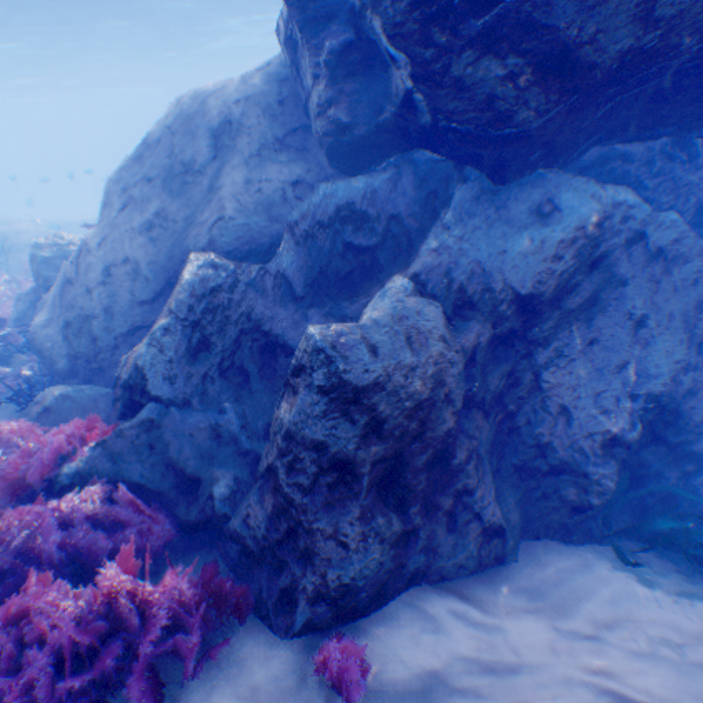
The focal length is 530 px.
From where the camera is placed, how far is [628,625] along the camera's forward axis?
4839 millimetres

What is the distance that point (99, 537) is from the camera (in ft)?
14.3

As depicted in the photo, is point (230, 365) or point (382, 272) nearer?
point (230, 365)

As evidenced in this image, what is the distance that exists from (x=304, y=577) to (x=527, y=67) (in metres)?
4.60

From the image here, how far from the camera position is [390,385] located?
4.31 m

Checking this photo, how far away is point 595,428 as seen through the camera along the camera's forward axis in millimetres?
5844

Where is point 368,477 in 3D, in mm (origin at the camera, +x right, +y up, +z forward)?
(113, -1028, 4463)

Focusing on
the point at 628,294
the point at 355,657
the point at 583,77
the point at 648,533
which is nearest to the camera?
the point at 355,657

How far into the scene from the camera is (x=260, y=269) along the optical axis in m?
5.89

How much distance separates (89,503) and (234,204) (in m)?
4.14

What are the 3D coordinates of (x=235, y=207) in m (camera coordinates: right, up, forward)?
(-1.57, 1.92, 6.90)

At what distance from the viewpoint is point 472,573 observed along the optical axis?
5264mm

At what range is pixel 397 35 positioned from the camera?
4.88 metres

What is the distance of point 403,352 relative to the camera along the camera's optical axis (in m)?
4.44

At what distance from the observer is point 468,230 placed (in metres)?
5.73

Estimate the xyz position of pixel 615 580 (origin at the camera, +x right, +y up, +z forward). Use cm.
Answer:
(244, -216, 550)

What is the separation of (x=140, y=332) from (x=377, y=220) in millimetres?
3911

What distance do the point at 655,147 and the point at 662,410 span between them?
3208 millimetres

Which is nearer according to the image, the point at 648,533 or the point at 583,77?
the point at 583,77

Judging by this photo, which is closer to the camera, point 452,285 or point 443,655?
point 443,655

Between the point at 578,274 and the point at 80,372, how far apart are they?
713cm

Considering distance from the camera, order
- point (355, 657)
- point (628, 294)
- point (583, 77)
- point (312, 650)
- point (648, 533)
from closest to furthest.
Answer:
point (355, 657) → point (312, 650) → point (583, 77) → point (628, 294) → point (648, 533)

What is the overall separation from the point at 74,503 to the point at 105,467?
0.54 metres
